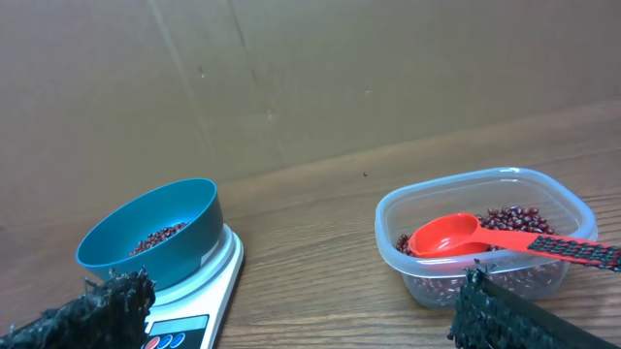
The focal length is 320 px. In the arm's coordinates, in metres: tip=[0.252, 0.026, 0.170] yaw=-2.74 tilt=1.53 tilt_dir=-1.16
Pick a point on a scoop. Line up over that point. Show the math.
Scoop: at (578, 251)
Where the gripper would land: below the picture
Offset right in the picture ≈ 0.142 m
Offset up in the picture ≈ 0.079 m
Picture right, in the arm's axes = (cos(yaw), sin(yaw)) = (cos(-2.74), sin(-2.74)) = (-0.920, -0.391)
Picture up, in the arm's axes = (-sin(yaw), cos(yaw)) = (0.391, -0.920)
Move = offset right * picture right + offset up * picture up = 0.142 * (-0.920, -0.391) + 0.079 * (0.391, -0.920) = (-0.100, -0.128) m
Target = tip + move = (0.252, 0.026) + (-0.100, -0.128) = (0.152, -0.102) m
Length of the move = sqrt((-0.100)^2 + (-0.128)^2) = 0.162 m
Lined up before moving (within 0.02 m)? 0.162 >= 0.02, so no
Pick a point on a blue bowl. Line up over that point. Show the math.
Blue bowl: at (184, 202)
Where the gripper would land: below the picture
Offset right in the picture ≈ -0.218 m
Offset up in the picture ≈ 0.314 m
Picture right, in the arm's axes = (cos(yaw), sin(yaw)) = (cos(-2.74), sin(-2.74)) = (-0.920, -0.391)
Picture up, in the arm's axes = (-sin(yaw), cos(yaw)) = (0.391, -0.920)
Move = offset right * picture right + offset up * picture up = -0.218 * (-0.920, -0.391) + 0.314 * (0.391, -0.920) = (0.323, -0.204) m
Target = tip + move = (0.252, 0.026) + (0.323, -0.204) = (0.575, -0.178) m
Length of the move = sqrt(0.323^2 + (-0.204)^2) = 0.382 m
Lined up before moving (within 0.02 m)? 0.382 >= 0.02, so no
